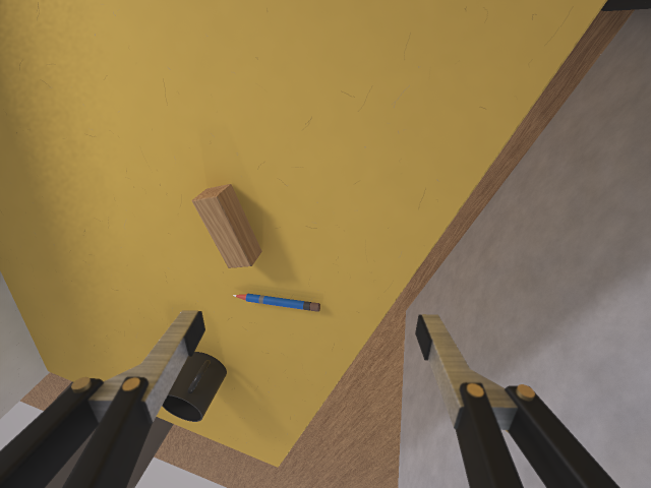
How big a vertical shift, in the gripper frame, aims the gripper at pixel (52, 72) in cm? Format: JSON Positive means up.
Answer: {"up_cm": 10.4}
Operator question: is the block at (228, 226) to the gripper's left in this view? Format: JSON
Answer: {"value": true}
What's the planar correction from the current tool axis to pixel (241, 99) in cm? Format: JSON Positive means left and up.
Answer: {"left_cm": 8.0, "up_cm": 7.9}
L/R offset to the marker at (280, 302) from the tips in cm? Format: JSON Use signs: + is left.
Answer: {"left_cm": 6.2}
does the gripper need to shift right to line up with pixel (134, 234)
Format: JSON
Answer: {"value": false}
